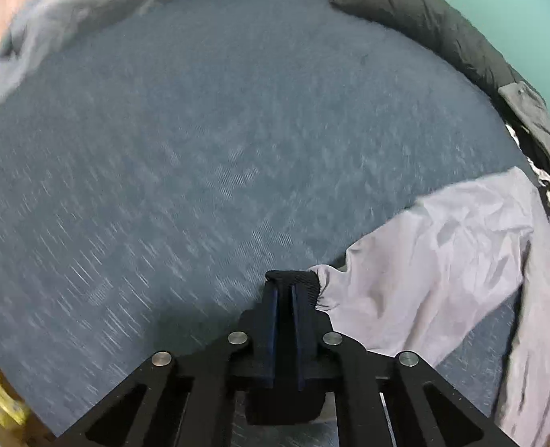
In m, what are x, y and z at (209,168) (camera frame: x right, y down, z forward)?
(-0.048, -0.040, 0.175)

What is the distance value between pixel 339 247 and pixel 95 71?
0.33 m

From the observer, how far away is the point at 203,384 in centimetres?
5.6

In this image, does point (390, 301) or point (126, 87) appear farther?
point (126, 87)

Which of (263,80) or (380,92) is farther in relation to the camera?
(380,92)

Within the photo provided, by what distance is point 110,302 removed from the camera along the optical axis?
4.66 inches

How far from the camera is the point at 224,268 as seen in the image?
14.4cm

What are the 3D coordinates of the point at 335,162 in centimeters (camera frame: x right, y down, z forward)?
(5.2, -5.3, 20.5)

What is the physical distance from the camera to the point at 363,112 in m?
0.26

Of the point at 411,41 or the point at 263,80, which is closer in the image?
the point at 263,80

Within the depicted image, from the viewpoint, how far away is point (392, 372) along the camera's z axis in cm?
6.3

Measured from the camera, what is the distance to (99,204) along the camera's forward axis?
0.469 ft

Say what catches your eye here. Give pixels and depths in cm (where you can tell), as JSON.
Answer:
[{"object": "blue bed", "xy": [202, 142], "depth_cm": 18.5}, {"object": "dark rolled duvet", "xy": [423, 17]}, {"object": "grey jacket", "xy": [439, 262], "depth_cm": 15.0}, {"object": "pale grey cover", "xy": [93, 1]}]

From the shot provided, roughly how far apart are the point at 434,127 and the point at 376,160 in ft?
0.58

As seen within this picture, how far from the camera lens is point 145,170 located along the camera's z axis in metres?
0.16

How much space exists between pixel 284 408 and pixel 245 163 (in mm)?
163

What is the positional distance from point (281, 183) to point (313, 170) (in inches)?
1.28

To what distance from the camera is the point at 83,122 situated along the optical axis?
0.17 metres
